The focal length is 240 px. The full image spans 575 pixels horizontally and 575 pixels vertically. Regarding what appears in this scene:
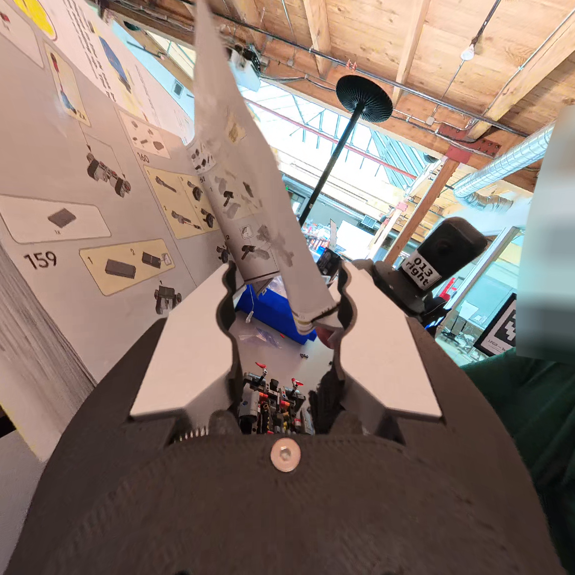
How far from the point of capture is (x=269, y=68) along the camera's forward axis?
4.233 m

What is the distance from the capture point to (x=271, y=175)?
0.145 meters

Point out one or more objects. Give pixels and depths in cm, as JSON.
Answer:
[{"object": "half-built model", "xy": [270, 407], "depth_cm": 38.1}, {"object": "instruction book", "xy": [93, 217], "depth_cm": 12.9}]

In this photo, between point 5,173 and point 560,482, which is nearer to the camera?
point 5,173

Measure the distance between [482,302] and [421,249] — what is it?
4.761 meters

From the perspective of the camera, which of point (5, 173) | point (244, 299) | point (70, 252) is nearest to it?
point (5, 173)

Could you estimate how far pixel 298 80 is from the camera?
4.160 metres

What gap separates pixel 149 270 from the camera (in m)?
0.162

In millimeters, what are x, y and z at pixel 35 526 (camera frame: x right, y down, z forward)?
(-45, 43, 43)

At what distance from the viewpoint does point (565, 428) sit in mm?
292

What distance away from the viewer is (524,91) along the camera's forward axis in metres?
2.455

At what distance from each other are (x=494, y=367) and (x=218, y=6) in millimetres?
5819

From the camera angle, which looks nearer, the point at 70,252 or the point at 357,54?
the point at 70,252

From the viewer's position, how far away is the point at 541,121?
10.000 ft

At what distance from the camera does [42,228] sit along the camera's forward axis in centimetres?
10.0

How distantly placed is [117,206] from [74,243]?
5.0cm

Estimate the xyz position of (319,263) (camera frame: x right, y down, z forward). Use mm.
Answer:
(315, -236, 2361)

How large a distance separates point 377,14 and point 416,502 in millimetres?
4343
